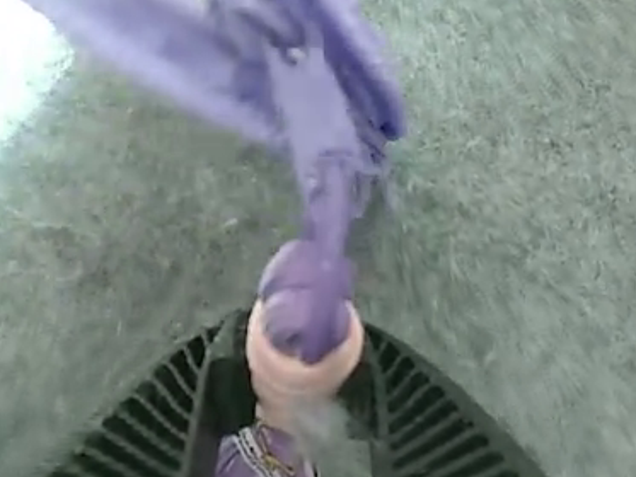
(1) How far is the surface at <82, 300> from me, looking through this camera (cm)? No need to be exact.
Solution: 24 cm
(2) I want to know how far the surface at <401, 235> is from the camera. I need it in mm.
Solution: 273 mm
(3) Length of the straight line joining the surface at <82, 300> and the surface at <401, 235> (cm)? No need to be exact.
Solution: 11 cm
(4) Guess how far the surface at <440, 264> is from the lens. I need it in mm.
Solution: 272 mm
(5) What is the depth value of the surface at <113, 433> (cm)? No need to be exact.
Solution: 10 cm
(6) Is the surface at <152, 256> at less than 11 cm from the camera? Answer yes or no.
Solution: no
